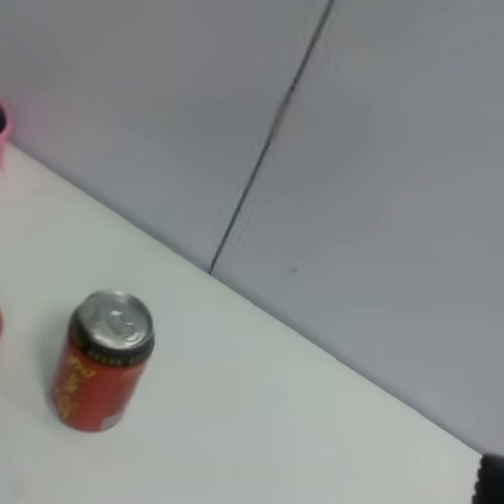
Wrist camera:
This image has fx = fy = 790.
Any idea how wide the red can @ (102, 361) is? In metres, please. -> 0.06 m
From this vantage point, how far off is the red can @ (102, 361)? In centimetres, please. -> 56 cm
